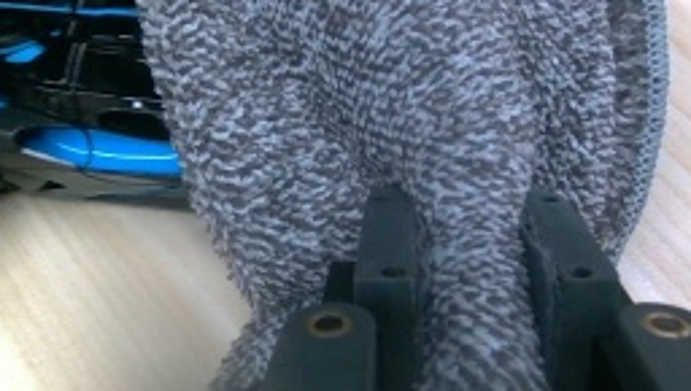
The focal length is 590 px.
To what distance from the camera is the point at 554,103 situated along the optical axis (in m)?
0.099

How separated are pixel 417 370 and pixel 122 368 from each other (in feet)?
0.287

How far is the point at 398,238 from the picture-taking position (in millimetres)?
81

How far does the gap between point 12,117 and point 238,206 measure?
68mm

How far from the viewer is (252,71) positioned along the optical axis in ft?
0.323

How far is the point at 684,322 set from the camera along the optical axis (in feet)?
0.218

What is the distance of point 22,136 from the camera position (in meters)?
0.132

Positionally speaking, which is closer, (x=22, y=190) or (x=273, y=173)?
(x=273, y=173)

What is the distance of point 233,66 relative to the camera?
0.099 metres

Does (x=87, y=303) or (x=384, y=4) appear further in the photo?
(x=87, y=303)

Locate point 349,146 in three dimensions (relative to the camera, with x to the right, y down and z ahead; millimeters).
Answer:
(1, -8, 96)

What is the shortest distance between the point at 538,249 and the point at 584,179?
0.029m

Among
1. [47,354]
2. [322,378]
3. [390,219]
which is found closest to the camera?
[322,378]

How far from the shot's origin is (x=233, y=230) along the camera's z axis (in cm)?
9.4

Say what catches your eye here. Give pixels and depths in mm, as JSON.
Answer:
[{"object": "car", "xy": [1, 47], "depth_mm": 135}, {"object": "cloth", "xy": [406, 87], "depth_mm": 93}]

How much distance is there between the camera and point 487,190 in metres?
0.088

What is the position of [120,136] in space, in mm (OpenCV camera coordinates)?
(-48, -13, 131)
